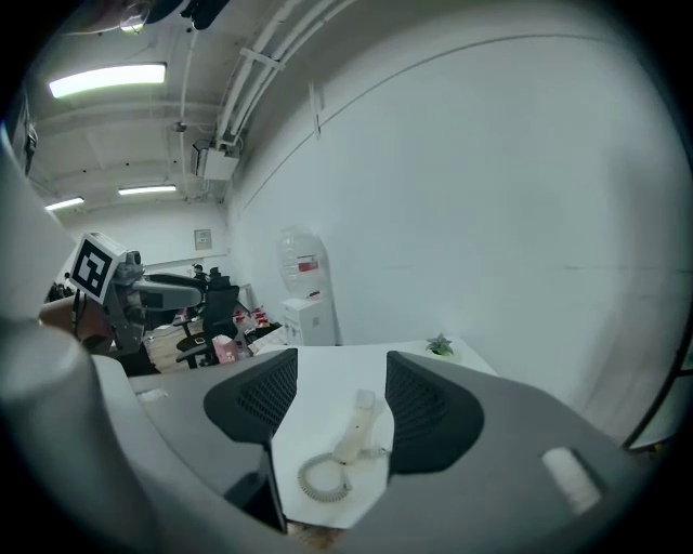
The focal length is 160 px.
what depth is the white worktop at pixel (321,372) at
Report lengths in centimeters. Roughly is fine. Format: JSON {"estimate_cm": 51}
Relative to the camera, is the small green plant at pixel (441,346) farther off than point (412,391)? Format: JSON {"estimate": true}
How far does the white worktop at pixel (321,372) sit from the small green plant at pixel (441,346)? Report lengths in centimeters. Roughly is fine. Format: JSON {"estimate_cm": 41}
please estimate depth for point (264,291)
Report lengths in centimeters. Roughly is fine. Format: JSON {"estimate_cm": 225}
